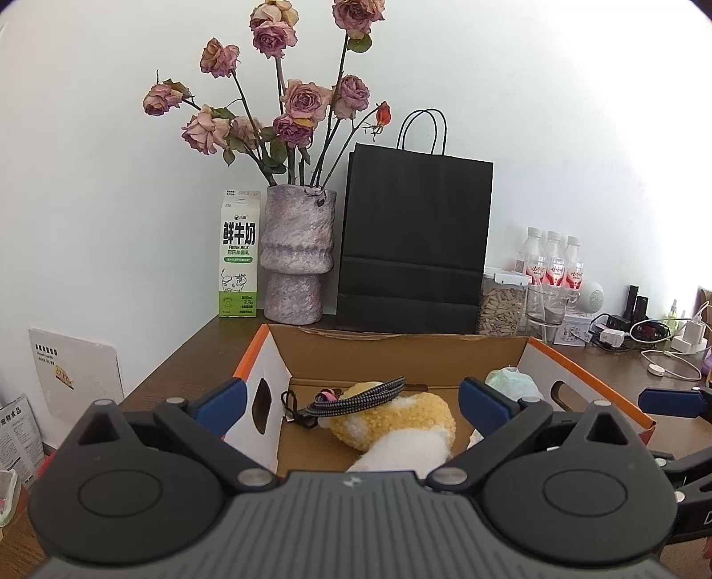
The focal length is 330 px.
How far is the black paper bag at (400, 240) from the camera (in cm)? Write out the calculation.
Real size: about 24.9 cm
Edges: (343, 235), (485, 249)
Apparent size = sqrt((485 - 343)^2 + (249 - 235)^2) = 143 px
Depth = focal length * real size / apparent size = 330 * 24.9 / 143 = 57.5 cm
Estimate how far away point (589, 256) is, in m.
0.678
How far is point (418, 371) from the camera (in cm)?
37.9
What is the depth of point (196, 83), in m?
0.568
